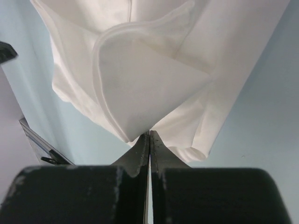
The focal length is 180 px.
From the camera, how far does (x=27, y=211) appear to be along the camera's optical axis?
0.03 m

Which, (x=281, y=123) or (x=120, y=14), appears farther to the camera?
(x=120, y=14)

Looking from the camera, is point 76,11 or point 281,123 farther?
point 76,11

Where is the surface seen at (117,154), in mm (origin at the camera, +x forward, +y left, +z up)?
(333, 58, -79)

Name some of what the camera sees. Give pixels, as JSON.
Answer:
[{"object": "shirt", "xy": [139, 88]}]

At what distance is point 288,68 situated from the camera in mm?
127

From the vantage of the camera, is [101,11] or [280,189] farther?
[101,11]

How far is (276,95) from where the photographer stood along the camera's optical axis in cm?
13.9

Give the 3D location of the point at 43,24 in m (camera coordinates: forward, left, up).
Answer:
(0.289, 0.169, 0.138)

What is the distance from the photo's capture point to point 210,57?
0.15 metres

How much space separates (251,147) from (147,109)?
0.11m

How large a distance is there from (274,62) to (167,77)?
0.08 meters

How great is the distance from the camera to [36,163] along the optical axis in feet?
2.64

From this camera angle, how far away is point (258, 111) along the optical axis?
152 millimetres

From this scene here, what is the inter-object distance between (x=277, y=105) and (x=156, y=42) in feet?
0.37

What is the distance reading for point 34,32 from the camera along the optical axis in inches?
12.53

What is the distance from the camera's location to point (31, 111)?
1.764 feet

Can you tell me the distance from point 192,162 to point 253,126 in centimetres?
8.6
